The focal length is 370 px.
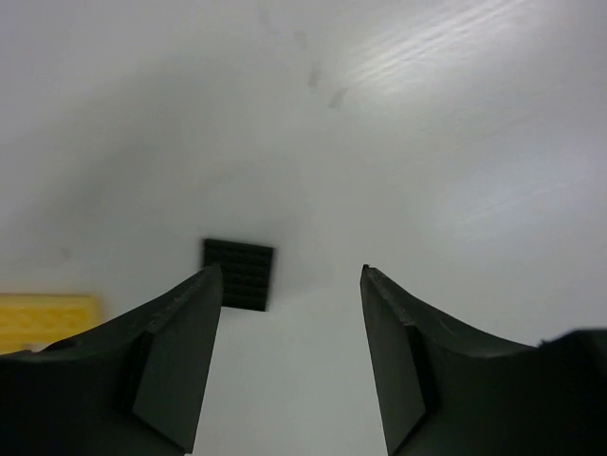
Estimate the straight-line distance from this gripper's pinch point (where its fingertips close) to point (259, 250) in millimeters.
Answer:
99

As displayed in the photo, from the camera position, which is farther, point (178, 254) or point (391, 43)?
point (178, 254)

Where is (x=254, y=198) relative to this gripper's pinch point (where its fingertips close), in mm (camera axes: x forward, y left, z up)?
(84, 26, 37)

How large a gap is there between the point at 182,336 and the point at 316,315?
0.168 m

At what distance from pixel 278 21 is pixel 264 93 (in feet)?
0.124

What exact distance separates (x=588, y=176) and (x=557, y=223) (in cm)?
3.4

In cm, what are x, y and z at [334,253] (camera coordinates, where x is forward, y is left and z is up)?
(24.7, -1.8, -1.6)

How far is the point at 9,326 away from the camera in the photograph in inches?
9.92

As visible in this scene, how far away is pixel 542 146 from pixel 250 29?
184 mm

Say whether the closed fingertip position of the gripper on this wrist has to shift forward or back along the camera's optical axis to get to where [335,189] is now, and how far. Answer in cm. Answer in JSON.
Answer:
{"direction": "forward", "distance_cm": 8.3}

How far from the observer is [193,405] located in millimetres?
114

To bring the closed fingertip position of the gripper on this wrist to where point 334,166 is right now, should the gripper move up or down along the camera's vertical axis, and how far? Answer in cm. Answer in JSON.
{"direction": "up", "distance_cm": 5.6}

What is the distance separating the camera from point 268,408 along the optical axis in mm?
294

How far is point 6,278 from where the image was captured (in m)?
0.250

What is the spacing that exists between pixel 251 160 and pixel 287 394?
7.23 inches

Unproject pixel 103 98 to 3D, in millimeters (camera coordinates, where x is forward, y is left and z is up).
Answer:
(211, 116, 74)

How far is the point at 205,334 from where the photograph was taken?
0.127 meters

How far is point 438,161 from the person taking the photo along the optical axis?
0.227 metres

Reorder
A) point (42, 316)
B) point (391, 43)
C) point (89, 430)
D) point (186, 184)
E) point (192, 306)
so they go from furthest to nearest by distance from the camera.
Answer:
1. point (42, 316)
2. point (186, 184)
3. point (391, 43)
4. point (192, 306)
5. point (89, 430)

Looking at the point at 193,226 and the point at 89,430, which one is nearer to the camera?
the point at 89,430

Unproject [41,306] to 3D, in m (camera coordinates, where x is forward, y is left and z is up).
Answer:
(0.250, 0.180, -0.053)

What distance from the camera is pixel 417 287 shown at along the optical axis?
0.257m

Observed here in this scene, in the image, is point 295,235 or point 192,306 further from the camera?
point 295,235

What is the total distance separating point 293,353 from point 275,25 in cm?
21.6

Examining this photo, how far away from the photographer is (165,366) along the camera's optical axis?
0.303ft

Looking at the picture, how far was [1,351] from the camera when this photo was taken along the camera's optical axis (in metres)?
0.251

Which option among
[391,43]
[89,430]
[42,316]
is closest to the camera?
[89,430]
